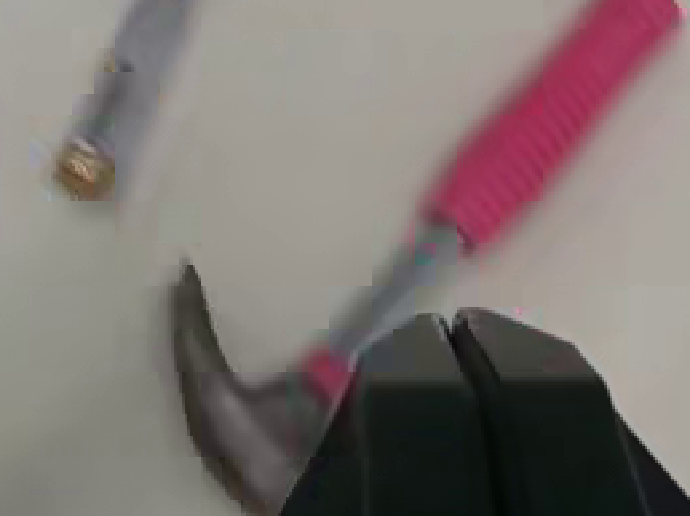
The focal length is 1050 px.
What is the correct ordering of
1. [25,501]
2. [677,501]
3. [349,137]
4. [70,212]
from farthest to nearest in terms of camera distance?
1. [349,137]
2. [70,212]
3. [25,501]
4. [677,501]

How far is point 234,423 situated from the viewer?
0.206m

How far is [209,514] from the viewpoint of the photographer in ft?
0.692

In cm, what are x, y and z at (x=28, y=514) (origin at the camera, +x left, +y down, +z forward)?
(6.0, 4.9, 20.2)

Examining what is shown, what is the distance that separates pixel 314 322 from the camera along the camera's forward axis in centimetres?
23.1

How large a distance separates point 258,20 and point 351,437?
0.636 feet

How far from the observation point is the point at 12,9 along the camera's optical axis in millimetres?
235

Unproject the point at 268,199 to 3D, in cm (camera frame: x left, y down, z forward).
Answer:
(1.7, -1.3, 23.9)

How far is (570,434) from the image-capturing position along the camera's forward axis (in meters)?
0.071

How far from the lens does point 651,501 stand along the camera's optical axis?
0.070 metres

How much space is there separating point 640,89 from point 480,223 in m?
0.073

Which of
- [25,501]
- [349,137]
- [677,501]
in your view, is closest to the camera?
[677,501]

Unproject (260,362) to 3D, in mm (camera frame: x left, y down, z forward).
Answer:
(18, 22, 225)

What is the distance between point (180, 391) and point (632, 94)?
0.483 feet

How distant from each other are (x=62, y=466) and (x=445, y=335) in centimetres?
13.5

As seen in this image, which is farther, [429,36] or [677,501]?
[429,36]

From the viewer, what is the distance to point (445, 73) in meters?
0.264

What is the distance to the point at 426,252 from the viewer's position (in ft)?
0.782

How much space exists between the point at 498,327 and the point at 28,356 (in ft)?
0.475

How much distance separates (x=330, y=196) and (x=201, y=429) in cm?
6.5

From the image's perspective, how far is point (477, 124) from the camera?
0.261 metres

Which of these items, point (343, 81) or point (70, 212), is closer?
point (70, 212)
